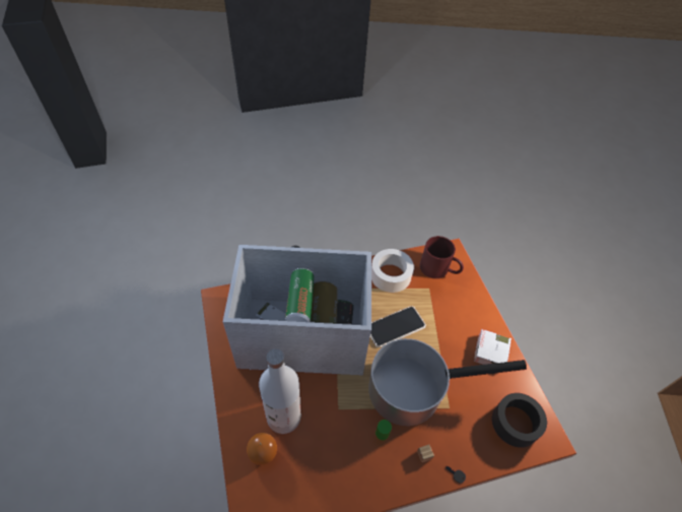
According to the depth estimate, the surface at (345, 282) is 1.19 metres from the camera.
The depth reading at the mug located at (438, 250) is 1.36 metres.
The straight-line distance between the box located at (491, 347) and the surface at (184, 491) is 1.11 metres.
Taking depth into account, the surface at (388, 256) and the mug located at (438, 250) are 0.15 metres apart.
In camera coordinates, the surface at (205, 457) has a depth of 1.65 metres.
